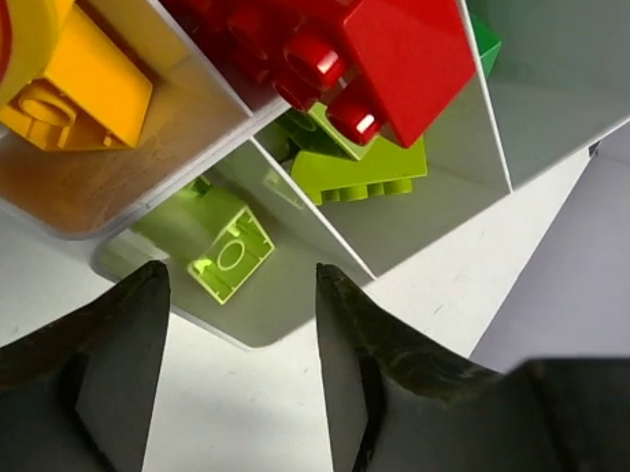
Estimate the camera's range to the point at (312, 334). approx. 37 centimeters
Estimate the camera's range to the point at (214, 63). approx. 11 centimeters
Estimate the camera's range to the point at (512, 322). approx. 70 centimeters
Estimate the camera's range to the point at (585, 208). approx. 70 centimeters
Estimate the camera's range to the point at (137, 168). approx. 13 centimeters
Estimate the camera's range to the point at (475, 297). approx. 57 centimeters
